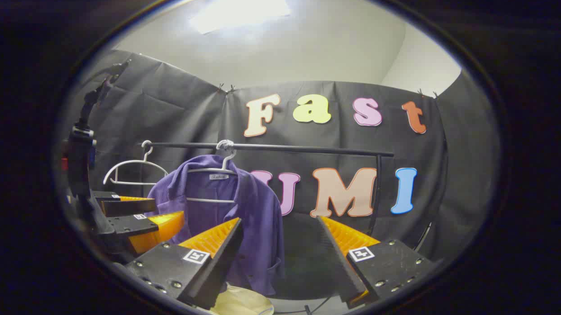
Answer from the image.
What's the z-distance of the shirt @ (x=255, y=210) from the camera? 42.0 cm
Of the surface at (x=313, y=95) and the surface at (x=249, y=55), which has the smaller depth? the surface at (x=313, y=95)
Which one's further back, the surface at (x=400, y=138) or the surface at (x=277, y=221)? the surface at (x=400, y=138)
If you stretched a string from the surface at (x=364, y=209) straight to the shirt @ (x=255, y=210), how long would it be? 61.6 cm
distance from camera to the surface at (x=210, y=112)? 99.4 cm
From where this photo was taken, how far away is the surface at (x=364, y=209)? 65.4 cm
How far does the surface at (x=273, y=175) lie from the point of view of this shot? 84.4 cm
